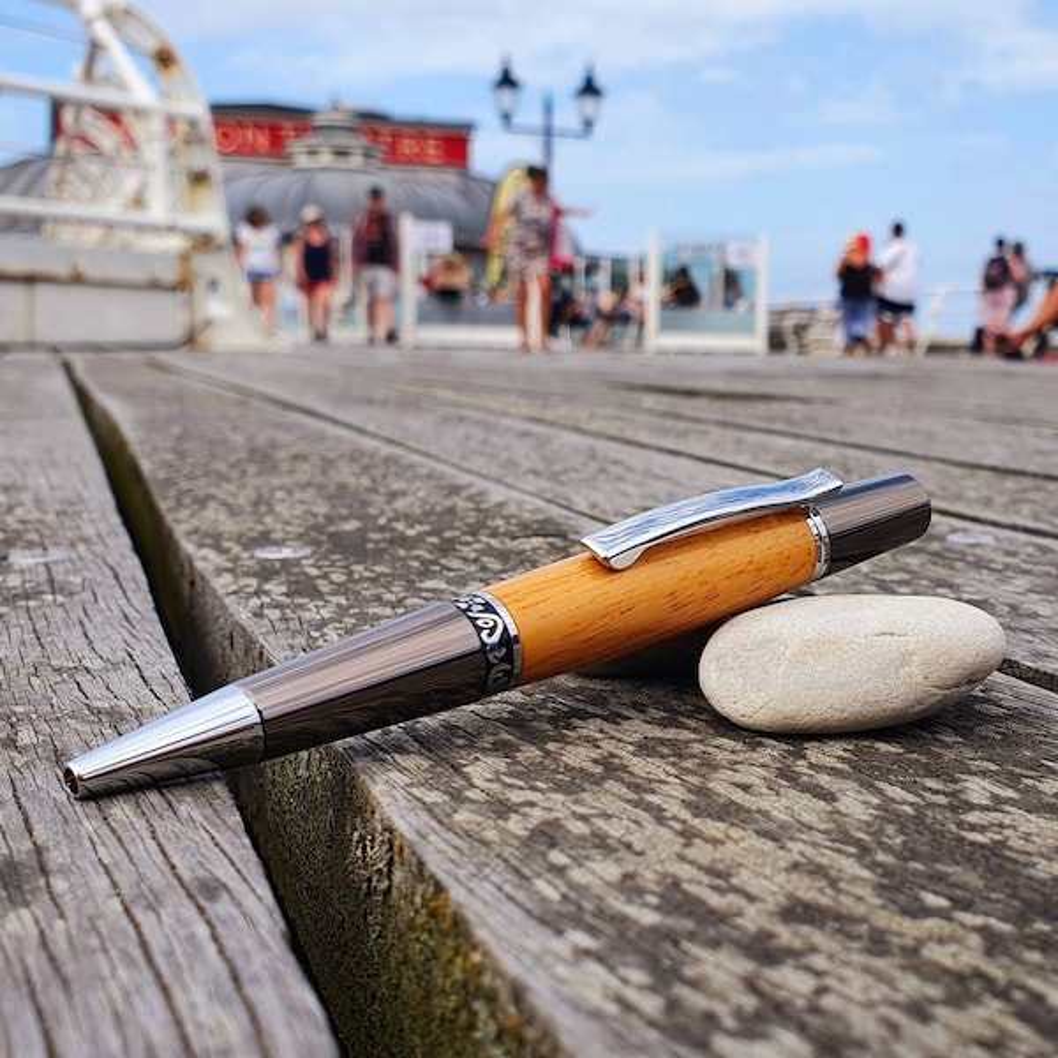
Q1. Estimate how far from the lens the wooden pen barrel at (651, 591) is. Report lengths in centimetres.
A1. The depth is 31.6 centimetres.

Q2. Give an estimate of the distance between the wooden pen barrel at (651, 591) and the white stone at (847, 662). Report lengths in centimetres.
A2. Approximately 3.0 centimetres.

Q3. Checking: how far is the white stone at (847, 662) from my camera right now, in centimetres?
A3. Depth: 31.3 centimetres.

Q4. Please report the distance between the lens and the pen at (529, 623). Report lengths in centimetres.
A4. It's about 30.6 centimetres away.

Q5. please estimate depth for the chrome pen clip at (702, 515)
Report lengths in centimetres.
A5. Looks like 31.9 centimetres.

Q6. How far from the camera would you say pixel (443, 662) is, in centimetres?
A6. Approximately 30.1 centimetres.

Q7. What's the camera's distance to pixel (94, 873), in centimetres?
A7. Pixel (94, 873) sits about 27.0 centimetres away.

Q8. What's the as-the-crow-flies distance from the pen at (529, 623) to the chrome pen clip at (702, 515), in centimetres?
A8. Somewhere around 3.2 centimetres.

